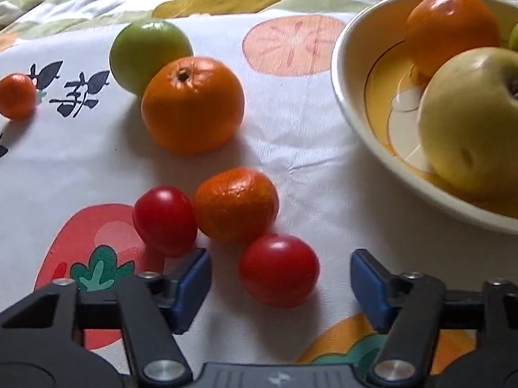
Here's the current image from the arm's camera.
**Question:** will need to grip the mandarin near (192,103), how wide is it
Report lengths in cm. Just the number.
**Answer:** 6

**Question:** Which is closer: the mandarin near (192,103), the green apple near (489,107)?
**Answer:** green apple

